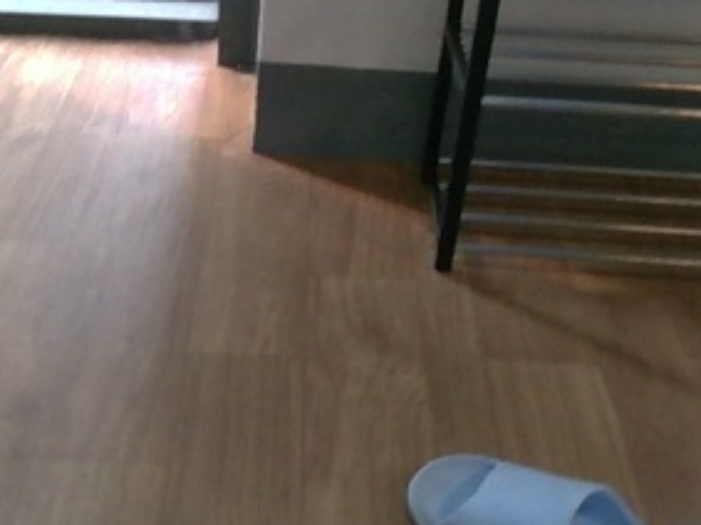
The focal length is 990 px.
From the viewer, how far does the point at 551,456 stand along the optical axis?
0.81 m

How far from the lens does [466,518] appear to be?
71.7 centimetres

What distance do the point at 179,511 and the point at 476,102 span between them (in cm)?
49.3

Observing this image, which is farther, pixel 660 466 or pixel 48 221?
pixel 48 221

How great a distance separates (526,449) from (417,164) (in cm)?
48.9

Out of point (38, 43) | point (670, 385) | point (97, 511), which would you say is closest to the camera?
point (97, 511)

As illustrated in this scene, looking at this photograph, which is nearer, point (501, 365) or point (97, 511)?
point (97, 511)

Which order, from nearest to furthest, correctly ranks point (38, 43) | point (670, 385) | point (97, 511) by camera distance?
1. point (97, 511)
2. point (670, 385)
3. point (38, 43)

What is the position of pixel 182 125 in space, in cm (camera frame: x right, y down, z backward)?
(-21.7, -17.6, -125.4)

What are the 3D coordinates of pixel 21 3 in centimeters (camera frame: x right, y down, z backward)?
(-53.6, -42.2, -155.4)

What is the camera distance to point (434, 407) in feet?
2.76

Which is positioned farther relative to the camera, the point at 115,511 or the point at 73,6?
the point at 73,6

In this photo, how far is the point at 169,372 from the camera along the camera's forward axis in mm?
844

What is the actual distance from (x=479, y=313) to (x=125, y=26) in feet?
2.81

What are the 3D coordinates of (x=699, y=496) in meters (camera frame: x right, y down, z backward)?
(0.265, 0.179, -0.791)

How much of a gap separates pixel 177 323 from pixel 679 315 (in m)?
0.48

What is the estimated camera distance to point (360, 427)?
31.99 inches

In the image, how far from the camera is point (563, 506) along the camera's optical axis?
70.9 centimetres

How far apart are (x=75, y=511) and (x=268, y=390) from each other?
19.7 cm

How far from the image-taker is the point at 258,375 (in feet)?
2.80

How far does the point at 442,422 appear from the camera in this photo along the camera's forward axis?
828 millimetres

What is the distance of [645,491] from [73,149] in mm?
746

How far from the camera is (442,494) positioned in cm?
74.0
